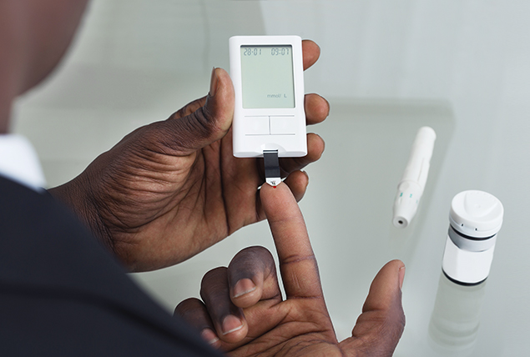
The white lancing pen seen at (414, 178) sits 58 centimeters from the camera.
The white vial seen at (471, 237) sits 51 centimeters from the camera.
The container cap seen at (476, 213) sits 51 centimeters from the camera.
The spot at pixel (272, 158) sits 50 centimeters from the camera.
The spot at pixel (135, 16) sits 77 centimeters from the camera.
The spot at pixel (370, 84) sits 69 centimeters from the camera.
